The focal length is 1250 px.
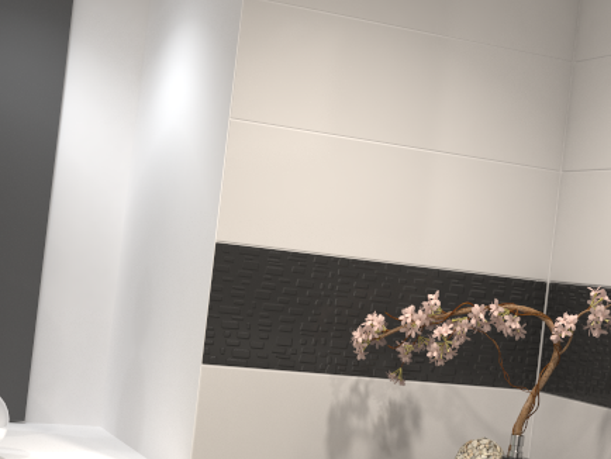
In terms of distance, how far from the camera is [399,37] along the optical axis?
299cm

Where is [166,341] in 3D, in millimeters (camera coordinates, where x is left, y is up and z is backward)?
(343, -277, -3076)

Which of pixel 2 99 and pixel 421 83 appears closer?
pixel 421 83

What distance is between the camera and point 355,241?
116 inches

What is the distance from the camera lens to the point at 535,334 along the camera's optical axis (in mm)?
3151

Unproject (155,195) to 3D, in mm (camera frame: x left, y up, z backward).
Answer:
(399, 91, -3325)

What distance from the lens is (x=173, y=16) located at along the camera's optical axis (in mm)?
3362

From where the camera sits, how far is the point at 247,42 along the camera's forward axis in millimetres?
2843

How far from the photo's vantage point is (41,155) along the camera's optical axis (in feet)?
11.4

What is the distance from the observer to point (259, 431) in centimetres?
287

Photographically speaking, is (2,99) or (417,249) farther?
(2,99)

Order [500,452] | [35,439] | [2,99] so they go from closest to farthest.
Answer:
[500,452] < [35,439] < [2,99]

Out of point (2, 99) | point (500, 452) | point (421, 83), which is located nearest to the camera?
point (500, 452)

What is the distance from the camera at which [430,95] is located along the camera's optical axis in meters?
3.02

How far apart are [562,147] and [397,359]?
0.70 m

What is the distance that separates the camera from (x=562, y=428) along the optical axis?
9.96 feet

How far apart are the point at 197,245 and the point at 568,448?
1017 millimetres

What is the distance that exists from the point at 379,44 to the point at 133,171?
94 centimetres

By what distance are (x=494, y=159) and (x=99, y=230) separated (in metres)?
1.18

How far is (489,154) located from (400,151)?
245 mm

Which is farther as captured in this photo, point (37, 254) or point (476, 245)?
point (37, 254)

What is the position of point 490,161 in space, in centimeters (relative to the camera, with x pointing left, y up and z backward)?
(-46, 17, -310)

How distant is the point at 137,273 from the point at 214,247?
2.10 feet
